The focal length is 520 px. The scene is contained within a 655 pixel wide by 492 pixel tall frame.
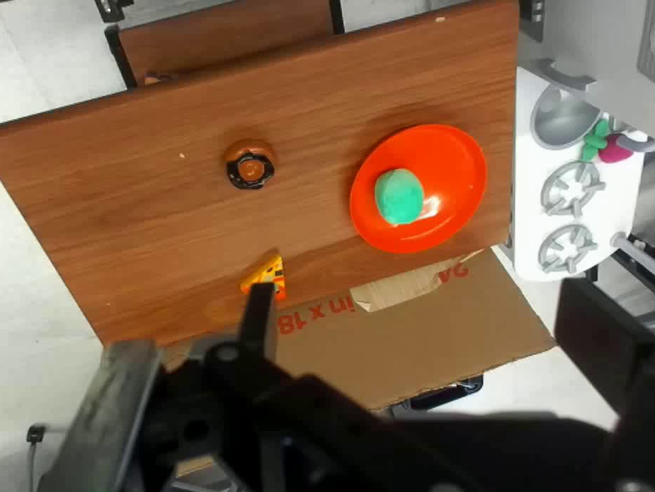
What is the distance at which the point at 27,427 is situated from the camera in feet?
5.667

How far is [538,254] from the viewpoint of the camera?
1337 mm

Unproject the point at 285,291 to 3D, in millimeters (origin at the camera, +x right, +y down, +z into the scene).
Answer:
(-59, 63, 727)

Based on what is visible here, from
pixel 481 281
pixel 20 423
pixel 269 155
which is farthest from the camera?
pixel 20 423

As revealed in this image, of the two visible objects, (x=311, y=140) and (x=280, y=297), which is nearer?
(x=311, y=140)

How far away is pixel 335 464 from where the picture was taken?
0.081 metres

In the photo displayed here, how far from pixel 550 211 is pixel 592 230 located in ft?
0.534

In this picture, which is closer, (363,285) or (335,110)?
(335,110)

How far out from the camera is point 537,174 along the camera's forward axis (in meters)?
1.176

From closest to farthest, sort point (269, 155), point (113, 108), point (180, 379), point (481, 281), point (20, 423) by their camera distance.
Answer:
point (180, 379)
point (113, 108)
point (269, 155)
point (481, 281)
point (20, 423)

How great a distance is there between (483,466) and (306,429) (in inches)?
1.17

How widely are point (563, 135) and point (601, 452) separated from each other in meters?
1.168

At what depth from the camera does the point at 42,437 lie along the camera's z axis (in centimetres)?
175.6

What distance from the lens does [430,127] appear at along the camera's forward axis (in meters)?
0.620

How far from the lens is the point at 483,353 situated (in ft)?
2.520

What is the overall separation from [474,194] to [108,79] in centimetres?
92.1

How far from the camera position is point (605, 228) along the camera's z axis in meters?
1.335

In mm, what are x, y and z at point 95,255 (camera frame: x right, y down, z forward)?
(-277, 11, 621)

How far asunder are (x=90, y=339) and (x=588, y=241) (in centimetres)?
145.9

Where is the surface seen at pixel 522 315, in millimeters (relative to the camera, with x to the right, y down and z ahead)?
(300, 107, 802)

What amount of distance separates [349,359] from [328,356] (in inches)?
1.33

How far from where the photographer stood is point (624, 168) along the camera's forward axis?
48.17 inches

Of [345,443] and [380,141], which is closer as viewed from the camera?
[345,443]
